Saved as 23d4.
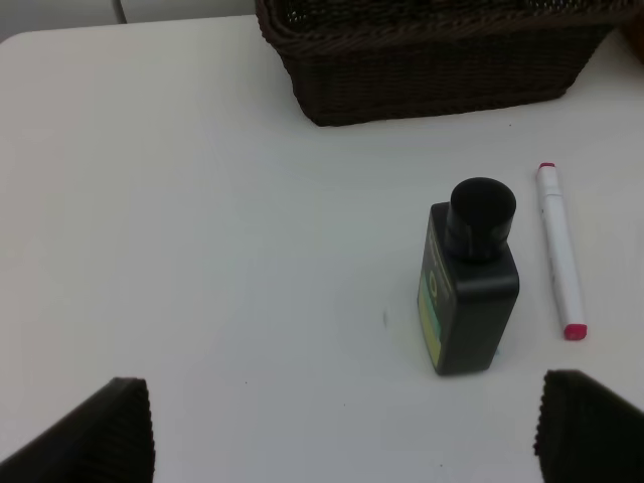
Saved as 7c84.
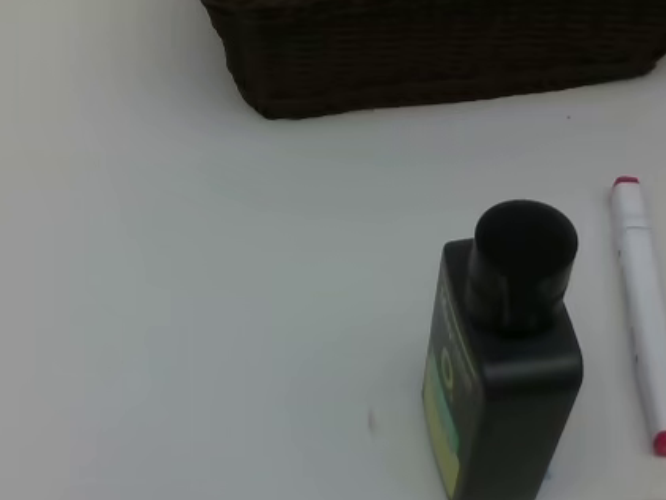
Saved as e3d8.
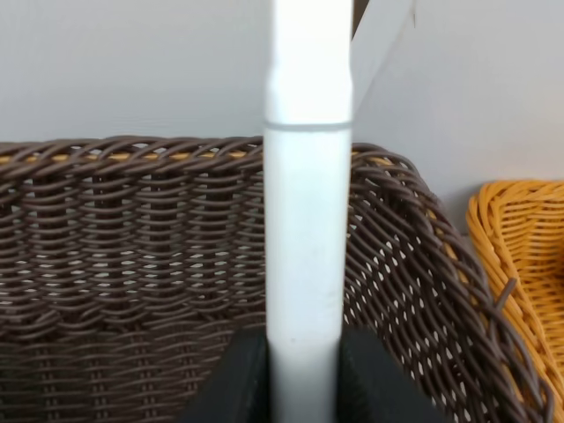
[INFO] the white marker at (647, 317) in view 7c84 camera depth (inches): 18.0
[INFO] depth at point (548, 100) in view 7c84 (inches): 22.3
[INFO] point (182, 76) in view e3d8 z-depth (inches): 10.1
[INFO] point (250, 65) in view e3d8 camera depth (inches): 10.2
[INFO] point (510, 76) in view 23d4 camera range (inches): 20.5
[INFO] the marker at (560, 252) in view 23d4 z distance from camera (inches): 17.6
